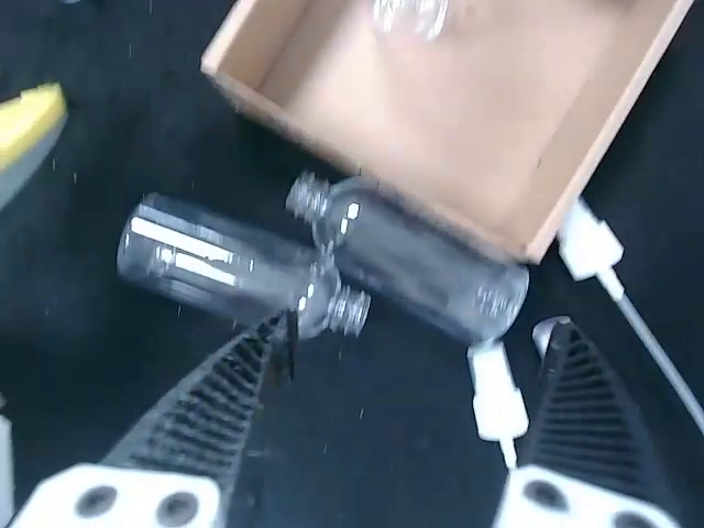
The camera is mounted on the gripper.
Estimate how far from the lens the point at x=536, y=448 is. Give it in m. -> 0.09 m
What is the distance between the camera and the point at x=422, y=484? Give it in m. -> 0.25 m
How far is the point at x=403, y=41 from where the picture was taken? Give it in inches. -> 10 in
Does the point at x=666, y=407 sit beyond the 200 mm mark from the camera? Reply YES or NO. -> YES
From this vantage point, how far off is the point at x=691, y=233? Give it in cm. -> 24 cm
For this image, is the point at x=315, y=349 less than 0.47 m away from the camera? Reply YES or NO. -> YES
